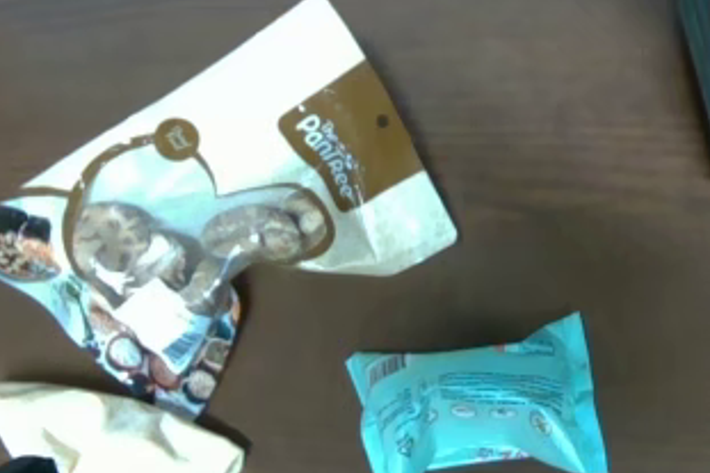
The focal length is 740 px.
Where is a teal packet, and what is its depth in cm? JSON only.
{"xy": [485, 405], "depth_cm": 34.4}
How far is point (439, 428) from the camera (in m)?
0.352
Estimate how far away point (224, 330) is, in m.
0.413
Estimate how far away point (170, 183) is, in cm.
40.5
